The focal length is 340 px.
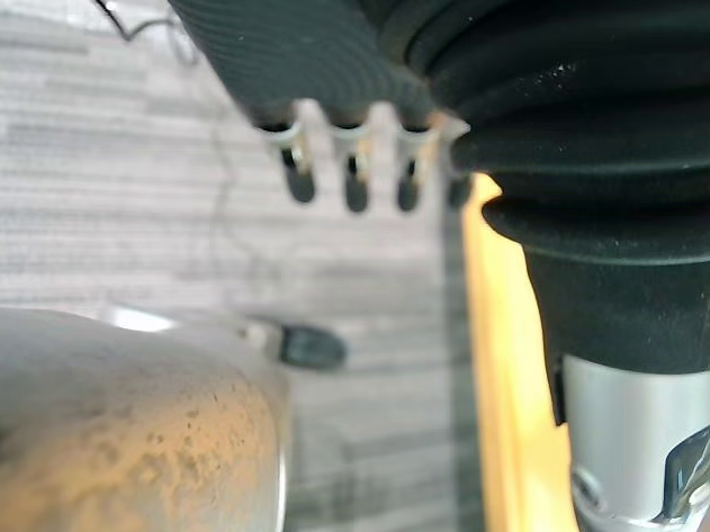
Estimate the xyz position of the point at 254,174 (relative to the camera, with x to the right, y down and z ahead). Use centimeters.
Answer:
(-16.5, -15.1, 57.1)

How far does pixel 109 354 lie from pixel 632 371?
5.43 inches

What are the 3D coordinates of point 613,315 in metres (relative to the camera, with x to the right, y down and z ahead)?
(0.049, 0.009, 0.063)

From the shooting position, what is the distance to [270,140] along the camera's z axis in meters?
0.14

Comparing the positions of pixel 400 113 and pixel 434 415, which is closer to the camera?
pixel 400 113

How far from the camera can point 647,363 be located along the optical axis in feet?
0.20

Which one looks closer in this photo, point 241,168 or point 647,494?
point 647,494

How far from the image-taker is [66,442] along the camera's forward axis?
0.222 feet

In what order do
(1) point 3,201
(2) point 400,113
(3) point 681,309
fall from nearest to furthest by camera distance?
(3) point 681,309, (2) point 400,113, (1) point 3,201

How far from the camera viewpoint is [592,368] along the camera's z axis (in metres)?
0.07

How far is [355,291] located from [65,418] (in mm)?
503

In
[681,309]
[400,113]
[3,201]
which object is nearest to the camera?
[681,309]

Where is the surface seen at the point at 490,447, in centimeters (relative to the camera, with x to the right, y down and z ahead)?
(17.1, 22.9, 41.9)

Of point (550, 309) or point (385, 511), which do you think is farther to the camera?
point (385, 511)

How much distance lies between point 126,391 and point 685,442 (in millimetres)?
128

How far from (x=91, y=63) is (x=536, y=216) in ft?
2.35

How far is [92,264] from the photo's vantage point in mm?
484

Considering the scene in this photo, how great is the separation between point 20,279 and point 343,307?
440mm

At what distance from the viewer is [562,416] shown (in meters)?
0.08

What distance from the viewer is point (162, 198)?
0.53 m

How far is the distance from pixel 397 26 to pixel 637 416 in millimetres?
90

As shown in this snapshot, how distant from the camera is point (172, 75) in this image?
57.1 centimetres

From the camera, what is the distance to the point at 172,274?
50.7 centimetres
